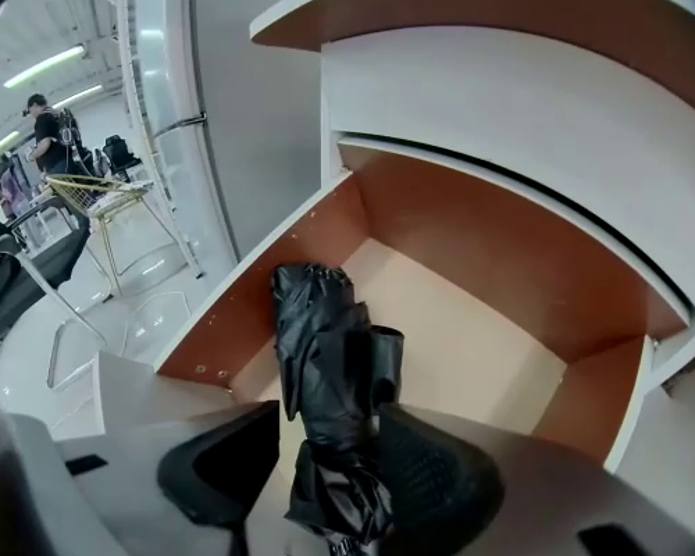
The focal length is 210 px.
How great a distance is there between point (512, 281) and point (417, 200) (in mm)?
104

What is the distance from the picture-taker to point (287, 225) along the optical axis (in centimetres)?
17.9

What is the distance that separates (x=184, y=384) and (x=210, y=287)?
2.981 feet

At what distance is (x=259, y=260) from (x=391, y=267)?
0.147 m

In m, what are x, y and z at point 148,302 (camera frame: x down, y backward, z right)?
(0.097, -0.759, -0.961)

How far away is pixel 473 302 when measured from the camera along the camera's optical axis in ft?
0.659

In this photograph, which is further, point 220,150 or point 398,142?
point 220,150

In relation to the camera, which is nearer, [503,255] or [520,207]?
[520,207]

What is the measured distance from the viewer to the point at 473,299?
0.202 metres

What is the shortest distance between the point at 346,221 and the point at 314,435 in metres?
0.203

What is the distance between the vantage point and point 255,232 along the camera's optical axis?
0.524 m

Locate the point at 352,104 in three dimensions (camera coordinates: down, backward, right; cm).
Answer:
(-13.2, -13.7, 0.5)

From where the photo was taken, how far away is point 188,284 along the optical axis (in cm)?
90.4

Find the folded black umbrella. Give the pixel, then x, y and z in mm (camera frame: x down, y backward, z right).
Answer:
(325,364), at (58, -132, -14)

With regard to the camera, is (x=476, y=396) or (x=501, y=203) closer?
(x=501, y=203)

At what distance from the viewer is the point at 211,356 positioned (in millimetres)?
177

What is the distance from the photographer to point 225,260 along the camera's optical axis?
509 mm

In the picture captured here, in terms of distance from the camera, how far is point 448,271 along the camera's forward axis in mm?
210
